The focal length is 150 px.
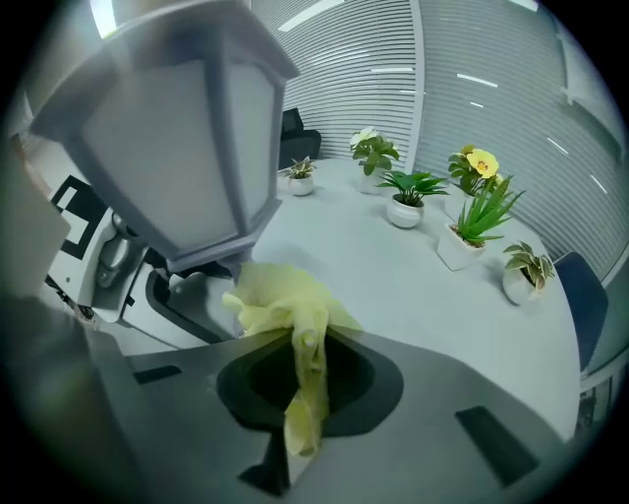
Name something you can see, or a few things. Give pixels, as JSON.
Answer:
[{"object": "cloth", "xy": [284, 296]}]

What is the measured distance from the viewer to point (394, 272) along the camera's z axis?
0.166 metres

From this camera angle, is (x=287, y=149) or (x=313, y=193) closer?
(x=313, y=193)

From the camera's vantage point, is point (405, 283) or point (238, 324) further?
point (405, 283)

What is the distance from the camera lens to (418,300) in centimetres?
13.6

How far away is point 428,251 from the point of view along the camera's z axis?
0.613 ft

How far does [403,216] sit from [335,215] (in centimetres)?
11.6

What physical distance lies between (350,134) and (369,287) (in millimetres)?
760

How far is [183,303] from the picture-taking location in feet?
0.467

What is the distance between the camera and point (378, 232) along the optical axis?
22.3 cm

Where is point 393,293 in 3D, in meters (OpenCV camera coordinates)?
(0.087, 0.047, 0.146)

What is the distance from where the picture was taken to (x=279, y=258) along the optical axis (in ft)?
0.637

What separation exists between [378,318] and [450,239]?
0.141m

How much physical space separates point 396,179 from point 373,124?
55.5cm

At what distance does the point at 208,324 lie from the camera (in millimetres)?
127

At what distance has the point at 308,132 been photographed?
65.8cm

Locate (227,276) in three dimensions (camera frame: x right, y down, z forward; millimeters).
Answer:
(-109, 33, 172)

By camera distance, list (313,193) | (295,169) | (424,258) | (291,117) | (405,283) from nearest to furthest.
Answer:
1. (405,283)
2. (424,258)
3. (295,169)
4. (313,193)
5. (291,117)
